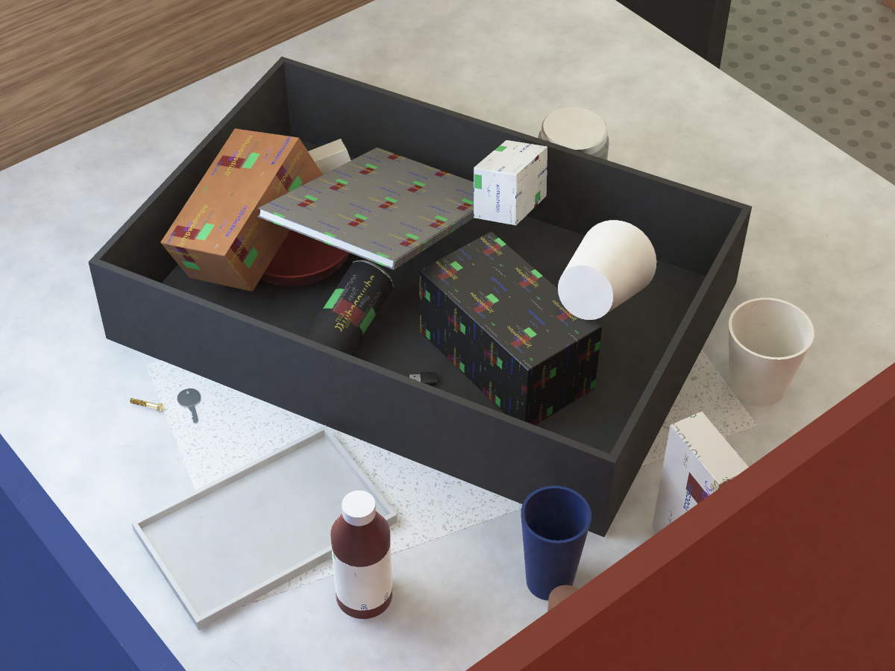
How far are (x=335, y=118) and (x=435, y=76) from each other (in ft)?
0.684

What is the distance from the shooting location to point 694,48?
2656 millimetres

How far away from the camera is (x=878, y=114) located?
9.957ft

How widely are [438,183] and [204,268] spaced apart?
0.288 metres

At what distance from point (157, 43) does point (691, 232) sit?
722 mm

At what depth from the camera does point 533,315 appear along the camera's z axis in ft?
5.184

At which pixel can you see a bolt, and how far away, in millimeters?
(148, 404), 1619 millimeters

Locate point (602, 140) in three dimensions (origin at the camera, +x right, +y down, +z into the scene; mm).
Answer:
(182, -229, 1784)

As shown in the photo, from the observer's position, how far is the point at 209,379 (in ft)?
5.418

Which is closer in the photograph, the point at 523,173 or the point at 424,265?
the point at 523,173

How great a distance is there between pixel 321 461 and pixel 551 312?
0.285 m

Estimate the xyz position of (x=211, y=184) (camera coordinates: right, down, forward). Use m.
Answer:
(-0.260, -0.167, 1.674)

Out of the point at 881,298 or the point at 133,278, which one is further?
the point at 881,298

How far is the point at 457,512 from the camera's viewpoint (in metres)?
1.533

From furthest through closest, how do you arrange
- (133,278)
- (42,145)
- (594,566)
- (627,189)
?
(42,145), (627,189), (133,278), (594,566)

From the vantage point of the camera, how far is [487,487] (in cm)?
154.9

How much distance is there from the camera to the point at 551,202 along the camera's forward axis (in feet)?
5.889

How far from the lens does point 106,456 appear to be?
5.184 feet

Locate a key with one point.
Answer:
(189,402)
